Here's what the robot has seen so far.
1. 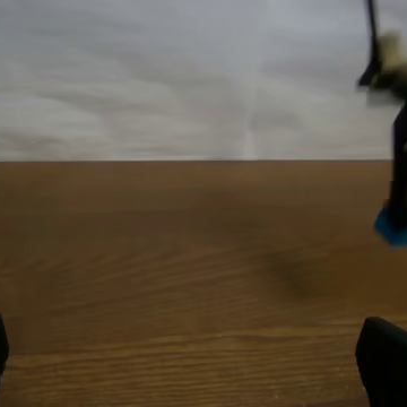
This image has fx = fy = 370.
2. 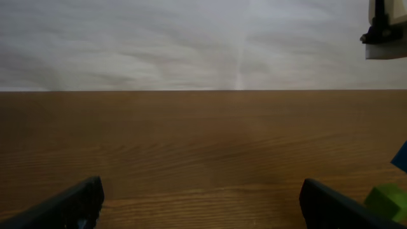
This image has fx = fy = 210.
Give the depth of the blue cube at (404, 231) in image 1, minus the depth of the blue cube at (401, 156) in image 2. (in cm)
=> 9.5 cm
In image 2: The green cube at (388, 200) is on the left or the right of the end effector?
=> right
